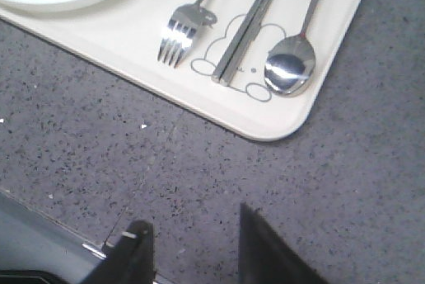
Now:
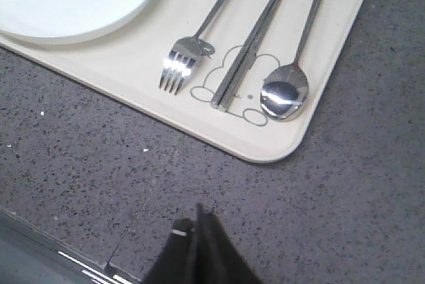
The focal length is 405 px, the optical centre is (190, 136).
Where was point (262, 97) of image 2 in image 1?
[266, 70]
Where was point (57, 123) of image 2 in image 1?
[50, 97]
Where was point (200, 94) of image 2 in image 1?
[201, 67]
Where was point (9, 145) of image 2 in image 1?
[1, 120]
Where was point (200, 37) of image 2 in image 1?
[202, 5]
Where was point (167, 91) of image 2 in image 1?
[166, 63]
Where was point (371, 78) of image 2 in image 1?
[382, 50]
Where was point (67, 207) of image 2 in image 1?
[62, 185]
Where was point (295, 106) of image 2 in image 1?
[301, 81]
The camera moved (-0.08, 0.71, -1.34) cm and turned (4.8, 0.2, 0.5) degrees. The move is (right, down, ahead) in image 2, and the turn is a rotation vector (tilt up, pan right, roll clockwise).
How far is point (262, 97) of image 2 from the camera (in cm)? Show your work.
Same point in image 1: (266, 70)
Lens distortion: small
Corrected for the turn = (266, 70) rotated by (-4.8, -0.2, -0.5) degrees = (263, 104)
Shift in y = 104 - 97 = 7 px, too small to triangulate
Depth by eye ≈ 33.0 cm
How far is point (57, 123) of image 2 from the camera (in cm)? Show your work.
Same point in image 1: (50, 97)
Lens distortion: small
Corrected for the turn = (50, 97) rotated by (-4.8, -0.2, -0.5) degrees = (49, 132)
Shift in y = 132 - 123 = 9 px, too small to triangulate
Depth by eye ≈ 31.6 cm
